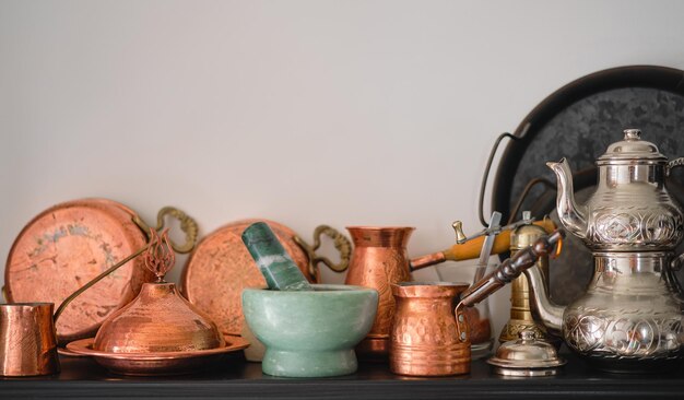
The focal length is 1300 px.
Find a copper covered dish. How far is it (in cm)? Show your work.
Location: (156, 329)
Edges: (67, 346), (244, 340)
Span in the image = sqrt((244 - 67)^2 + (346 - 340)^2) = 177 px
Real span ≈ 18.2 cm
Distance from the camera = focal length * real span / span in the image = 1300 * 18.2 / 177 = 133.7 cm
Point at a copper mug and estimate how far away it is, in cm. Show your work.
Location: (446, 322)
Edges: (391, 364), (559, 231)
Span in the image = sqrt((559 - 391)^2 + (364 - 231)^2) = 214 px
Real span ≈ 21.8 cm
Distance from the camera = focal length * real span / span in the image = 1300 * 21.8 / 214 = 132.4 cm
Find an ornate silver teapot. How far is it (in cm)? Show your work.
Location: (622, 262)
Edges: (620, 369), (628, 129)
Span in the image = sqrt((628 - 620)^2 + (369 - 129)^2) = 240 px
Real span ≈ 24.4 cm
Distance from the camera = focal length * real span / span in the image = 1300 * 24.4 / 240 = 132.2 cm
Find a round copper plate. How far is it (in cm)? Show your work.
Location: (158, 357)
Edges: (67, 349), (248, 344)
Span in the image = sqrt((248 - 67)^2 + (349 - 344)^2) = 181 px
Real span ≈ 18.3 cm
Distance from the camera = focal length * real span / span in the image = 1300 * 18.3 / 181 = 131.4 cm
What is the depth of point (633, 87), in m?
1.495
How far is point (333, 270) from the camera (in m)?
1.523
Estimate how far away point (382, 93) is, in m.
1.541
